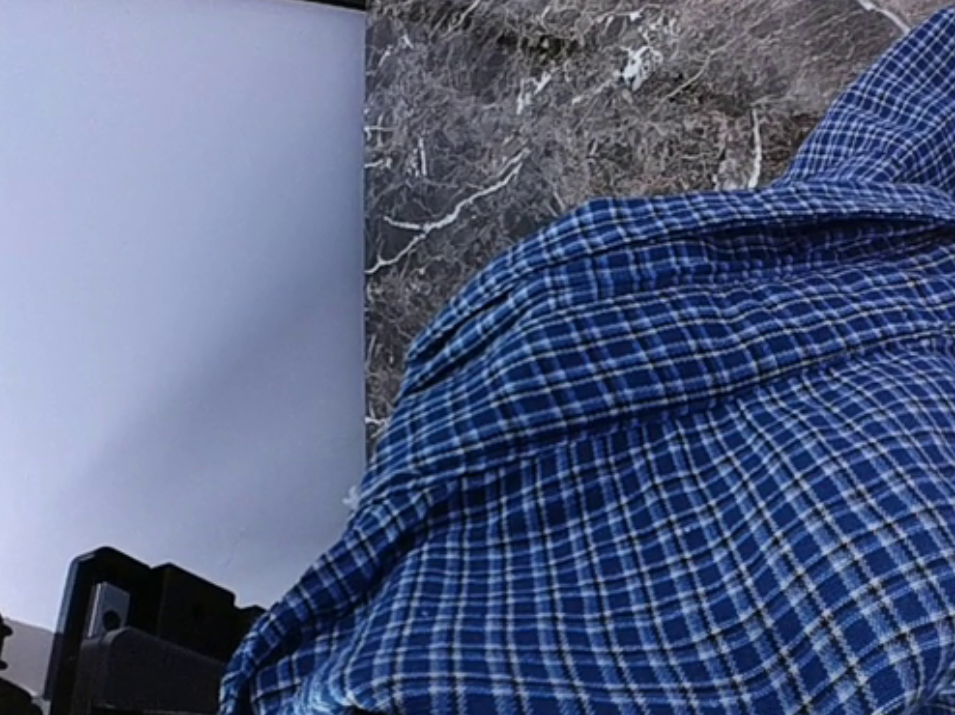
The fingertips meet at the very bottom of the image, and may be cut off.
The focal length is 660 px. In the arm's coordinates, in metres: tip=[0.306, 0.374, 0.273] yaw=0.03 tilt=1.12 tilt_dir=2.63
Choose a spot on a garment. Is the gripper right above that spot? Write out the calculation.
Garment: pixel (694, 553)
Where the gripper would land: (947, 495)
Gap right in the picture ≈ 0.014 m (as if seen from straight overhead; perspective puts the point's pixel left of the landing spot)
Gap up in the picture ≈ 0.021 m (as if seen from straight overhead; perspective puts the point's pixel below the landing spot)
Picture right, in the arm's axes = (cos(yaw), sin(yaw)) = (cos(0.03), sin(0.03)) = (1.000, 0.030)
Picture up, in the arm's axes = (-sin(yaw), cos(yaw)) = (-0.030, 1.000)
Move = gap right · picture right + gap up · picture up = 0.014 · (1.000, 0.030) + 0.021 · (-0.030, 1.000) = (0.013, 0.021) m
Goal = tip + move = (0.306, 0.374) + (0.013, 0.021) = (0.319, 0.395) m
Length of the move = √(0.013² + 0.021²) = 0.025 m
Lined up (within 0.02 m)? 0.025 ≥ 0.02, so no
